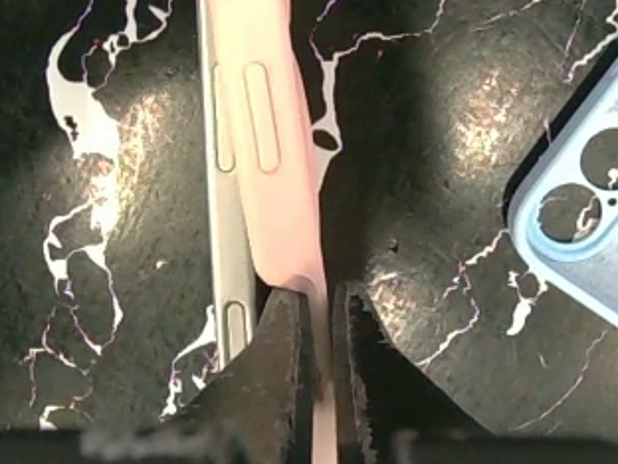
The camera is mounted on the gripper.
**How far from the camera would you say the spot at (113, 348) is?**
Its depth is about 8.9 in.

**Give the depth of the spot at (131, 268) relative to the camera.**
Somewhere near 8.5 in.

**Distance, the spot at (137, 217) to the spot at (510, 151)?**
roughly 4.0 in

